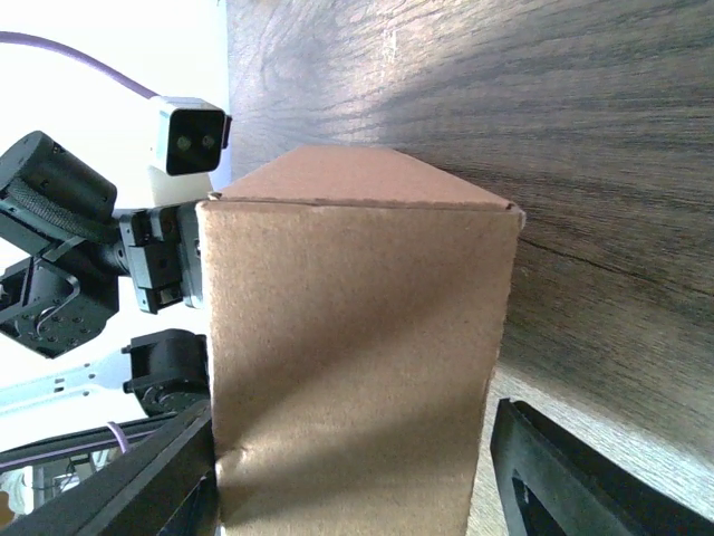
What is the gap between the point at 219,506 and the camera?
87mm

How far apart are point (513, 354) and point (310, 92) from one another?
267 mm

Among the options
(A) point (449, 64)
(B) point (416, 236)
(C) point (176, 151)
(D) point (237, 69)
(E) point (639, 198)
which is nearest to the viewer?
(B) point (416, 236)

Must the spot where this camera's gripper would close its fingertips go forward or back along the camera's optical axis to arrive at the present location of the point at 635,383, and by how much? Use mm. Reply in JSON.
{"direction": "forward", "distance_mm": 30}

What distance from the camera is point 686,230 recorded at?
11.0cm

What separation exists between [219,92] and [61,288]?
19.19 inches

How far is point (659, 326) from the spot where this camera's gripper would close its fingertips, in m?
0.087

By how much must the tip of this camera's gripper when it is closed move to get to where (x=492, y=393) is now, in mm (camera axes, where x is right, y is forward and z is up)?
(56, 87, -18)

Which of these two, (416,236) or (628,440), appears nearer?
(416,236)

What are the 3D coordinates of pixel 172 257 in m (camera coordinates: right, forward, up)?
(-0.116, 0.277, 0.007)

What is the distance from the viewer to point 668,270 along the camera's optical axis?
0.114m

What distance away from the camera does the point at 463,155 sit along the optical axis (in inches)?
7.30

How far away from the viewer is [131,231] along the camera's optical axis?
261 millimetres

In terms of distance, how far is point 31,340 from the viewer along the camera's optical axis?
1.103 ft

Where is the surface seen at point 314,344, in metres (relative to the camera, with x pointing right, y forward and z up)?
(-0.007, 0.075, -0.013)

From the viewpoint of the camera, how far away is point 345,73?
28.5 centimetres

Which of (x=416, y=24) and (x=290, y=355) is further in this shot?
(x=416, y=24)

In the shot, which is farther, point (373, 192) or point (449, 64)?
point (449, 64)

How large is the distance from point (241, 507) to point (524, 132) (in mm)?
144

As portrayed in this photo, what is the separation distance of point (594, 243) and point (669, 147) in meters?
0.033

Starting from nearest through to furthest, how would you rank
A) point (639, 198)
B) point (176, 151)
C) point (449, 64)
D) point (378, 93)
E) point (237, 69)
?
1. point (639, 198)
2. point (449, 64)
3. point (378, 93)
4. point (176, 151)
5. point (237, 69)

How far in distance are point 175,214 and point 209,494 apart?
213 millimetres

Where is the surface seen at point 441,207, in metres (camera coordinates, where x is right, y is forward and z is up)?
(0.013, 0.068, 0.009)

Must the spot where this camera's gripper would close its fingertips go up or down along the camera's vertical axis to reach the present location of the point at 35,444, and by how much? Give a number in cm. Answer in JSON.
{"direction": "down", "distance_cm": 22.2}

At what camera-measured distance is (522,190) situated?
15.8cm

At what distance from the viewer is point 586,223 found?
0.445 ft

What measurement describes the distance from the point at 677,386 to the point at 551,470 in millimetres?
69
